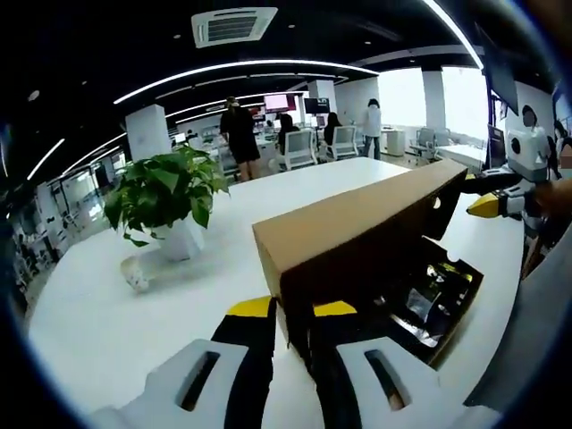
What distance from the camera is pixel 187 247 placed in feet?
1.500

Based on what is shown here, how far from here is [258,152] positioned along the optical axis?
9.168 feet

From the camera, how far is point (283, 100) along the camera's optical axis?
10.102 ft

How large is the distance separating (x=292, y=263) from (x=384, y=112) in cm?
625.7

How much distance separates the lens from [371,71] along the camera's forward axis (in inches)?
164.24

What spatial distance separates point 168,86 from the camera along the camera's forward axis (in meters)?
3.067

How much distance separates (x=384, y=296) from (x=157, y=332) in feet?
1.402

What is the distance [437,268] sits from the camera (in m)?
0.241

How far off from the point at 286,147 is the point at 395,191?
255.5 cm

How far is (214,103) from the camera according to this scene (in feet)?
17.128

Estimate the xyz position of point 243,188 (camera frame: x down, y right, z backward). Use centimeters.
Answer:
(-13.2, -25.5, -96.6)

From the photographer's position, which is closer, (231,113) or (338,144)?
(231,113)

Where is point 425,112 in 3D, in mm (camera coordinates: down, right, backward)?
(-2686, 3550, -3537)

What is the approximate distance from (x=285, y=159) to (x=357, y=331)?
2669mm

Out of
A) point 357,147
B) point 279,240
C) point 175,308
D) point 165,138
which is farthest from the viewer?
point 165,138

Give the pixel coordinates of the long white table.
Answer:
[106,303]

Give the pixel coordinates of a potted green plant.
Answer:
[165, 192]

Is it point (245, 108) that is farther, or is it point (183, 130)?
point (183, 130)

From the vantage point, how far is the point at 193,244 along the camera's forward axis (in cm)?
47.6
